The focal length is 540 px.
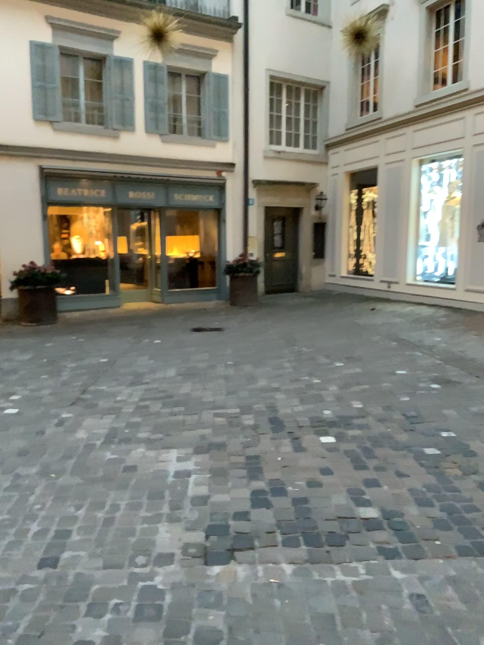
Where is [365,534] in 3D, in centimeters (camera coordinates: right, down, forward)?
(57, 100, 246)

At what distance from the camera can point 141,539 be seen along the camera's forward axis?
2.42m

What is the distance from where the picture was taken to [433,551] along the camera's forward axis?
7.65 ft

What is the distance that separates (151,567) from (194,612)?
337 millimetres

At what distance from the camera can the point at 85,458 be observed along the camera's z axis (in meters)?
3.27

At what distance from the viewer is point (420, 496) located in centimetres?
280

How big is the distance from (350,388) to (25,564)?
10.0 feet

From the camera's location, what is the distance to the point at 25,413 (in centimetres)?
412

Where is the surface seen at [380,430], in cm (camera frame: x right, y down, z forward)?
(95, 79, 368)

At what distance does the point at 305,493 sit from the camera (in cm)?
284

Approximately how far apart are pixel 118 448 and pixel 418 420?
2087 mm

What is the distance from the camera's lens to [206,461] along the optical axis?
324cm

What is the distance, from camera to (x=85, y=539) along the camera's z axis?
7.94ft

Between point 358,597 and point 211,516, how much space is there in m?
0.83

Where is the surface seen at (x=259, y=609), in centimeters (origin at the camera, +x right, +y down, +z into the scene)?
(7, 108, 197)

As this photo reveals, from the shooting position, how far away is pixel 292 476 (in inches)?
120
